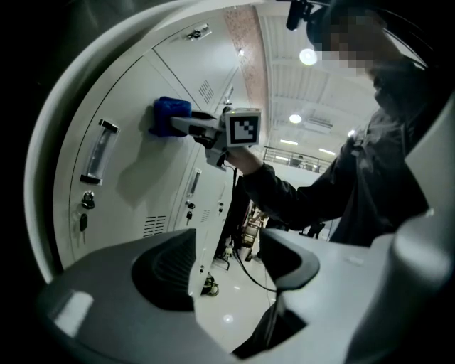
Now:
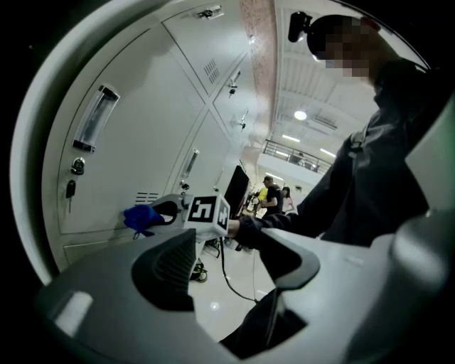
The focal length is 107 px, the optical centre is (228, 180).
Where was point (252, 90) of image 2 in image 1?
[246, 101]
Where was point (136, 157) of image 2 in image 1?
[143, 184]
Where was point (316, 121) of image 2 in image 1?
[311, 122]
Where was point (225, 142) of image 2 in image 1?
hidden
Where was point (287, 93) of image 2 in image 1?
[280, 99]
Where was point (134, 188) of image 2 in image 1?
[142, 214]
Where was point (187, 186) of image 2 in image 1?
[193, 205]
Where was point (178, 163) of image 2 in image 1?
[183, 185]
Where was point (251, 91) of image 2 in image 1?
[245, 102]
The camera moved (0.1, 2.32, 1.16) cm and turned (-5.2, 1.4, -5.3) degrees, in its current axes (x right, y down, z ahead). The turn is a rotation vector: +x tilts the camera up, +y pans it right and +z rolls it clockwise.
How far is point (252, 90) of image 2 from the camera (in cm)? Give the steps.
In image 1: (246, 101)
Lens distortion: too large to triangulate
Estimated depth ≈ 57.8 cm
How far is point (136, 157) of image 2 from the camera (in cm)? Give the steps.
In image 1: (143, 184)
Lens distortion: too large to triangulate
Estimated depth ≈ 18.6 cm
